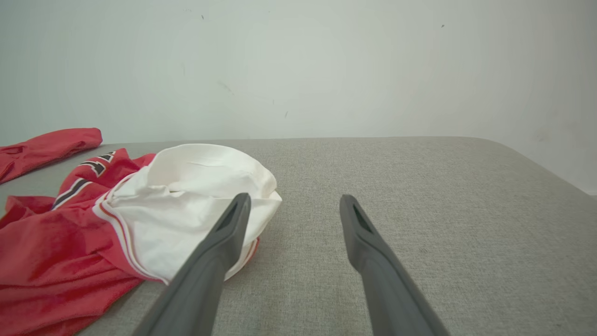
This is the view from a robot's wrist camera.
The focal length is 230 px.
distance from camera to the white sleeve at (x=195, y=186) (m)	0.164
the spot at (x=319, y=188) behind the spot at (x=332, y=308) (depth) (m)	0.109
the spot at (x=461, y=315) ↔ the white sleeve at (x=195, y=186) distance (m)	0.208
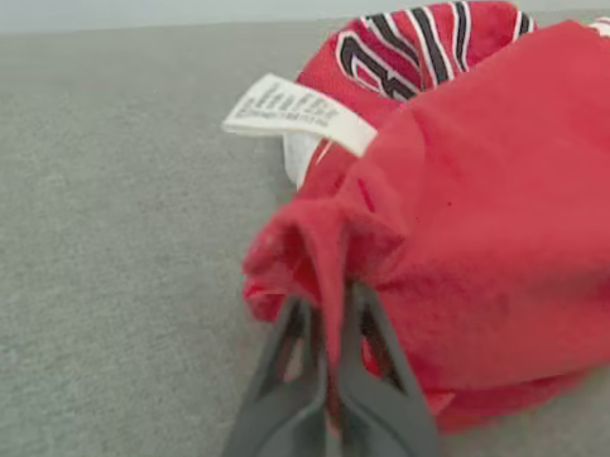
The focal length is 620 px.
distance from camera to the spot at (x=76, y=349) (m)	0.190
the spot at (x=20, y=44) behind the spot at (x=158, y=313) (depth) (m)	0.135
the spot at (x=281, y=32) ↔ the spot at (x=71, y=169) distance (m)	0.205
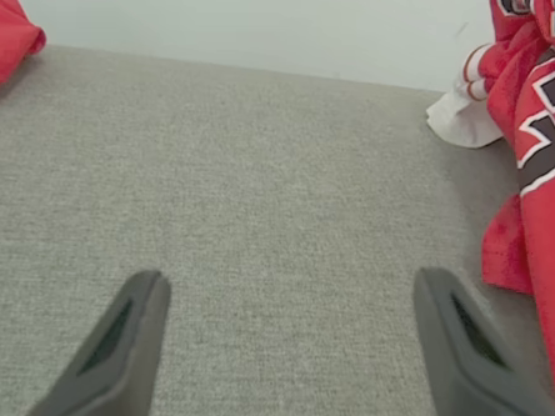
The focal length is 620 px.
distance from camera to the spot at (x=250, y=320) (m)	0.208
the spot at (x=244, y=78) ↔ the spot at (x=456, y=24) distance (m)	0.327
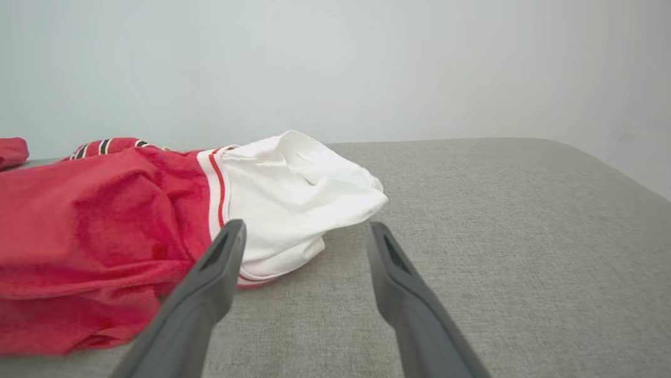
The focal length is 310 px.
distance from camera to the sleeve at (x=291, y=198) (m)	0.196
the spot at (x=384, y=245) ↔ the sleeve at (x=291, y=198) distance (m)	0.110
